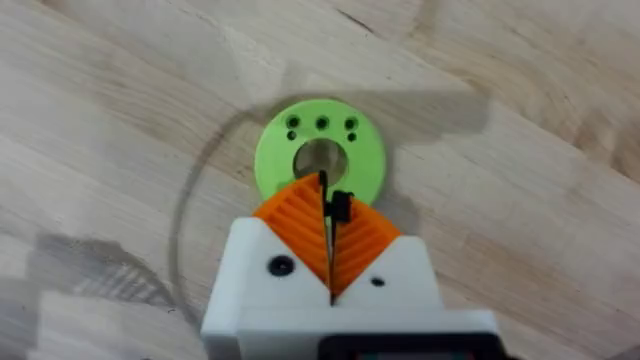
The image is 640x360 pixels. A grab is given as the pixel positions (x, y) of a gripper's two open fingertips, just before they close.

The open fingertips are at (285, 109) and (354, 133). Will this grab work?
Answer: No

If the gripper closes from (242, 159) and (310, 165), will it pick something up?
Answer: Yes

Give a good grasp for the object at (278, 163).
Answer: [[318, 157], [321, 84]]

